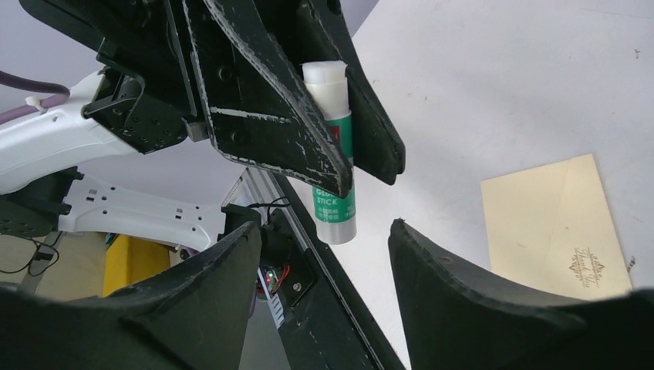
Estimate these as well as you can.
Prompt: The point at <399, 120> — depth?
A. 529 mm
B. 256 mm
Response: A

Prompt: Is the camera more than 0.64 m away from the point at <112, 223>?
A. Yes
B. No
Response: B

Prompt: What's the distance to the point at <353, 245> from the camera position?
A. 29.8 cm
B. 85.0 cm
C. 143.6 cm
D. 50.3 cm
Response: D

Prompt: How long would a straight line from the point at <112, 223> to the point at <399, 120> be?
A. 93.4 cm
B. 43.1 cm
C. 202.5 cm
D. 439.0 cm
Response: B

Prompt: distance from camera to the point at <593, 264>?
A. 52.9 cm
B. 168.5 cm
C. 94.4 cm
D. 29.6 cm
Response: D

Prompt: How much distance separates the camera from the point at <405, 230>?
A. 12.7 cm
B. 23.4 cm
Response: A

